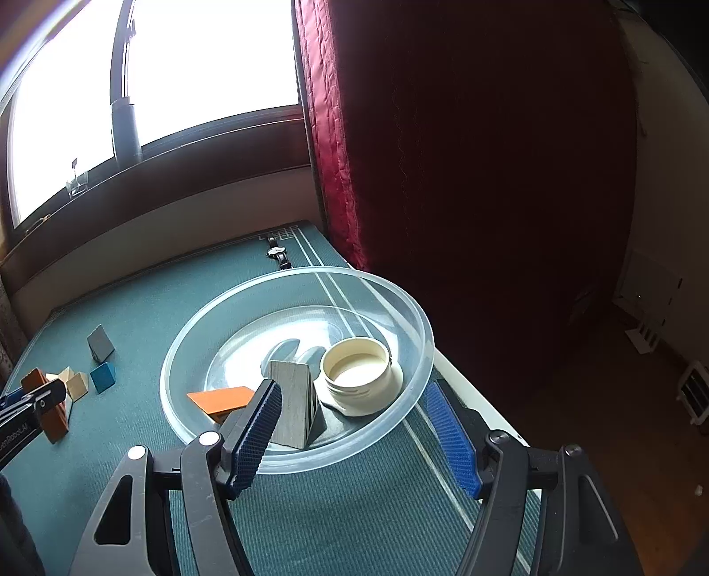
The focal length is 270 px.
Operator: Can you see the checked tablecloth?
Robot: no
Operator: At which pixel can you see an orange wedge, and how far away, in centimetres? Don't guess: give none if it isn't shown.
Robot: (222,399), 16.5 centimetres
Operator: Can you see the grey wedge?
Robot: yes
